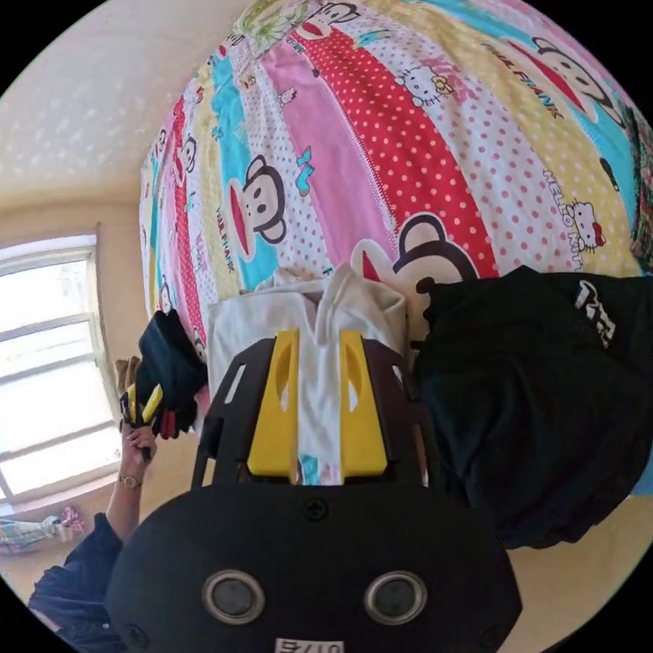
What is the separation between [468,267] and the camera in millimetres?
203

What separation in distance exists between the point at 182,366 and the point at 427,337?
0.640m

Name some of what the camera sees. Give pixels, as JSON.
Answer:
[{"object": "beige long sleeve garment", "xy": [307, 323]}, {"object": "black garment", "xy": [544, 402]}, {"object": "large bright window", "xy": [30, 370]}]

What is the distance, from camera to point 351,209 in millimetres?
268

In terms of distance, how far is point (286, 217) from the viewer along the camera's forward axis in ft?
1.084

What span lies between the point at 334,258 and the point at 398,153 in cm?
16.0

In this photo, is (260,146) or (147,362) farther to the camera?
(147,362)

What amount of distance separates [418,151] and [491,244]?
134mm

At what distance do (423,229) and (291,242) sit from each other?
199 mm

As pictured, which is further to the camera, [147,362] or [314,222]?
[147,362]

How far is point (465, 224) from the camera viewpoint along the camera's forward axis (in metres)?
0.195

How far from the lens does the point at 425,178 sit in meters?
0.207

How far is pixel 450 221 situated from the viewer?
204 millimetres

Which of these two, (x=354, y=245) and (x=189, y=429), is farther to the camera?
(x=189, y=429)

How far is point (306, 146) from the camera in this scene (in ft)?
0.937

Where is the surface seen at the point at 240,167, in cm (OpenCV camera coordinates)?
(-17.4, -33.3, 37.6)

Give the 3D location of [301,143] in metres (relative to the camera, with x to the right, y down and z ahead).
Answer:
(-0.037, -0.296, 0.290)

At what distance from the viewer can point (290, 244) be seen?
1.104 feet
